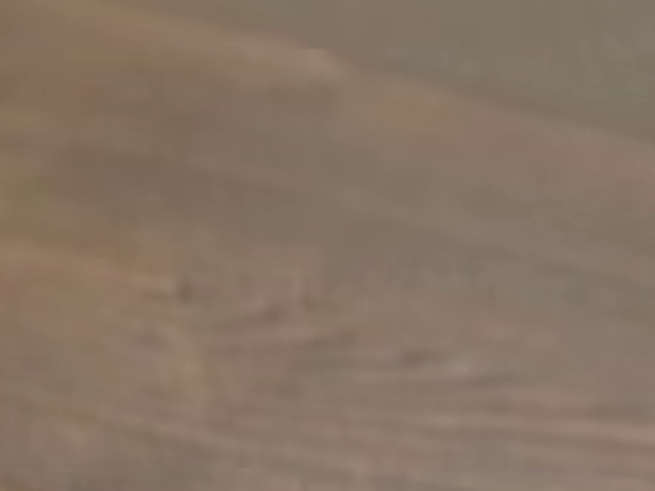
Query: What's the camera-distance offset of the surface at (443, 237) beyond the surface at (1, 358)?
(A) 196 millimetres
(B) 79 millimetres
(C) 124 millimetres
(D) 50 millimetres
Result: C
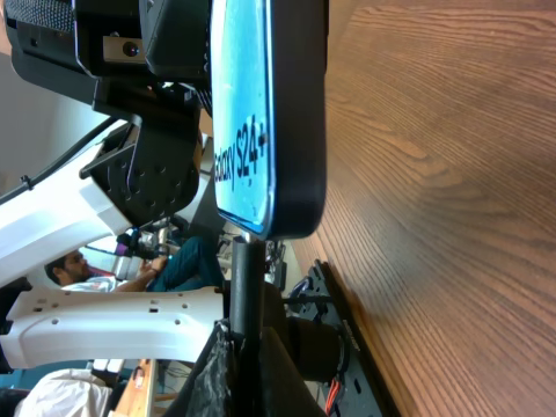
Query: What's the camera-distance offset of the surface at (307, 246) beyond the surface at (269, 214)?
(A) 2467 millimetres
(B) 589 millimetres
(C) 950 millimetres
(D) 1531 millimetres
Result: B
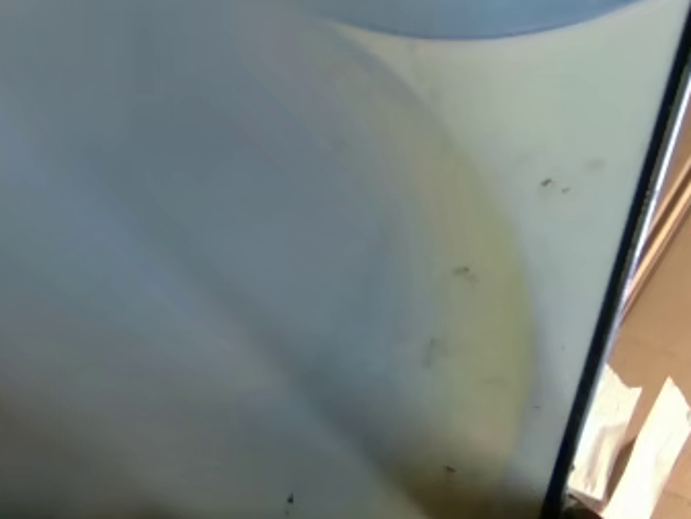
Query: What's the camera-distance offset of the surface at (675, 195) beyond the surface at (402, 351)?
(A) 222 millimetres
(B) 398 millimetres
(C) 123 millimetres
(D) 716 millimetres
Result: D
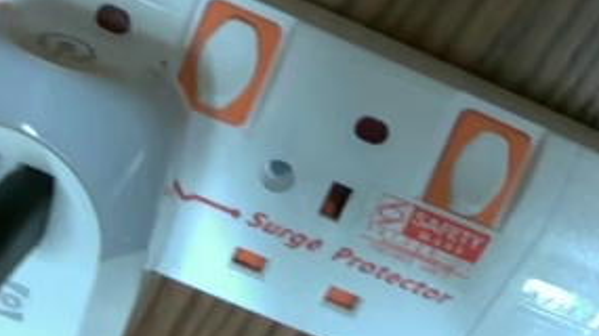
Query: What's the camera-distance offset of the surface at (167, 320) beyond the surface at (291, 127)?
(A) 54 millimetres
(B) 111 millimetres
Result: A
